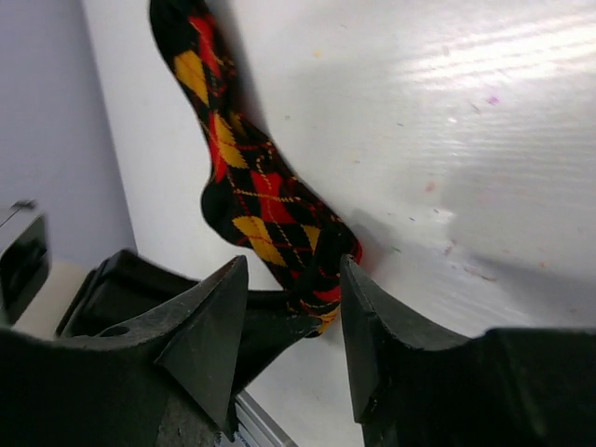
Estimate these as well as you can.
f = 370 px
Input: Pick the farther one: the spot at pixel (277,74) or the spot at pixel (530,243).
a: the spot at pixel (277,74)
b: the spot at pixel (530,243)
Output: a: the spot at pixel (277,74)
Input: Camera distance of the spot at pixel (186,200)?
a: 39.7cm
b: 19.5cm
c: 9.5cm
d: 80.9cm
Output: a: 39.7cm
Input: Is the spot at pixel (484,313) further back in the scene than the spot at pixel (105,418)?
a: Yes
b: No
Output: a: Yes
Input: The spot at pixel (484,313) from the spot at pixel (105,418), distance?
a: 7.3cm
b: 14.1cm
c: 3.8cm
d: 27.2cm
Output: b: 14.1cm
Input: camera to the spot at pixel (159,390) distance pls
a: 2.9cm
b: 1.3cm
c: 6.4cm
Output: c: 6.4cm
